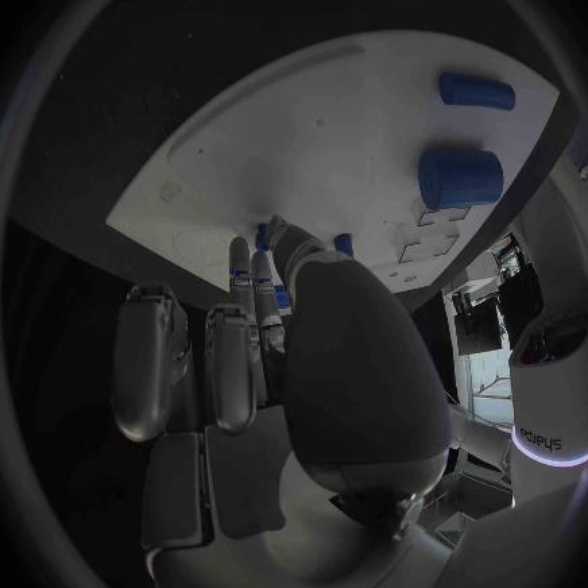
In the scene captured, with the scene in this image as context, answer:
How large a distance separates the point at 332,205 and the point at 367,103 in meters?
0.061

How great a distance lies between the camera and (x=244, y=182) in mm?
99

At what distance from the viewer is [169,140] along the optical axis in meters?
0.078

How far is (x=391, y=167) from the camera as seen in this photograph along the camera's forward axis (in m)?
0.105

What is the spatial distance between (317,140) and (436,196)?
7.9 centimetres

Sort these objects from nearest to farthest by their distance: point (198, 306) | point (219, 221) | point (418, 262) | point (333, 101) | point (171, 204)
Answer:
point (333, 101), point (171, 204), point (219, 221), point (418, 262), point (198, 306)

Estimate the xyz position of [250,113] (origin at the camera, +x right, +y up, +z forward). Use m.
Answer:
(-0.020, 0.065, 0.065)

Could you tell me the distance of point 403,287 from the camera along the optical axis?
0.329 meters

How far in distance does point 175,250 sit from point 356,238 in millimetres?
187

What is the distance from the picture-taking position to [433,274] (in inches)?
11.45

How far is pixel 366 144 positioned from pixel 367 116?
0.56 inches

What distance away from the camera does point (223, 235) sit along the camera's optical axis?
162 millimetres

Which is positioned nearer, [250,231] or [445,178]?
[445,178]

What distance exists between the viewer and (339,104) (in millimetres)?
65

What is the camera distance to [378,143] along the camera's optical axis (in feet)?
0.295

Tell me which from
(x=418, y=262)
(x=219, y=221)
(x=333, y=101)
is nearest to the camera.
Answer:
(x=333, y=101)

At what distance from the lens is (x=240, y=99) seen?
0.061 metres

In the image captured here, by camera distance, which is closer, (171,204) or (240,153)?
(240,153)

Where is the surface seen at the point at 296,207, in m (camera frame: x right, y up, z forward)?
(0.001, 0.049, 0.122)

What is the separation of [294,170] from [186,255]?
152 mm

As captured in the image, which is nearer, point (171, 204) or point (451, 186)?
point (451, 186)

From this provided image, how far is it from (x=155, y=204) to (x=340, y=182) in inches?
5.54

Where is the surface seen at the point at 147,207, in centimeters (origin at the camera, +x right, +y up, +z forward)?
(-12.0, 5.8, 11.4)
